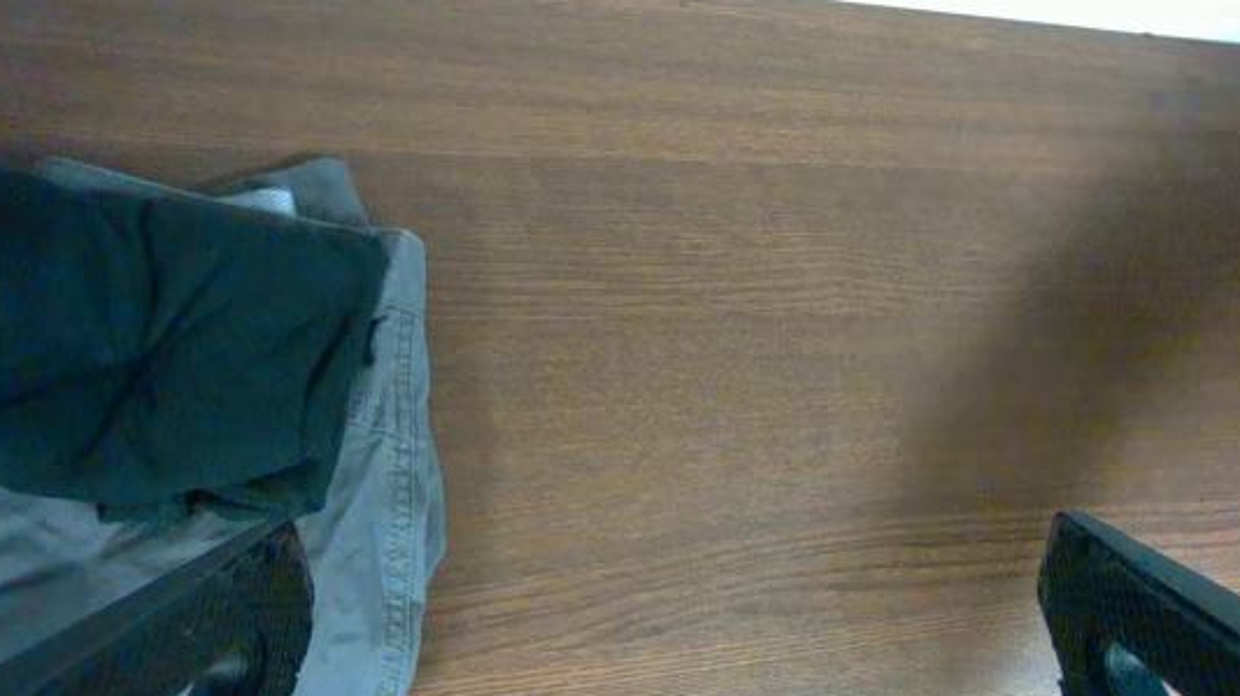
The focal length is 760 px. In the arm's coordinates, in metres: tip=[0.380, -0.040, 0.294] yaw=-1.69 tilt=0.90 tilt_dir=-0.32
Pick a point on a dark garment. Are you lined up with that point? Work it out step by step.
Dark garment: pixel (154, 320)
Going straight down, the gripper lands at: (523, 605)
Gap right in the picture ≈ -0.159 m
Gap up in the picture ≈ 0.100 m
Picture right, in the arm's axes = (cos(yaw), sin(yaw)) = (cos(-1.69), sin(-1.69)) = (-0.119, -0.993)
Picture up, in the arm's axes = (-sin(yaw), cos(yaw)) = (0.993, -0.119)
Move = gap right × picture right + gap up × picture up = -0.159 × (-0.119, -0.993) + 0.100 × (0.993, -0.119) = (0.118, 0.146) m
New position = tip + move = (0.380, -0.040) + (0.118, 0.146) = (0.498, 0.106) m
Distance to move = √(0.118² + 0.146²) = 0.188 m
Lined up (within 0.02 m)? 0.188 ≥ 0.02, so no
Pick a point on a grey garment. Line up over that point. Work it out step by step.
Grey garment: pixel (31, 559)
Going straight down, the gripper lands at: (523, 605)
Gap right in the picture ≈ -0.191 m
Gap up in the picture ≈ 0.012 m
Picture right, in the arm's axes = (cos(yaw), sin(yaw)) = (cos(-1.69), sin(-1.69)) = (-0.119, -0.993)
Picture up, in the arm's axes = (-sin(yaw), cos(yaw)) = (0.993, -0.119)
Move = gap right × picture right + gap up × picture up = -0.191 × (-0.119, -0.993) + 0.012 × (0.993, -0.119) = (0.035, 0.188) m
New position = tip + move = (0.380, -0.040) + (0.035, 0.188) = (0.415, 0.148) m
Distance to move = √(0.035² + 0.188²) = 0.191 m
Lined up already (within 0.02 m)? 0.191 ≥ 0.02, so no
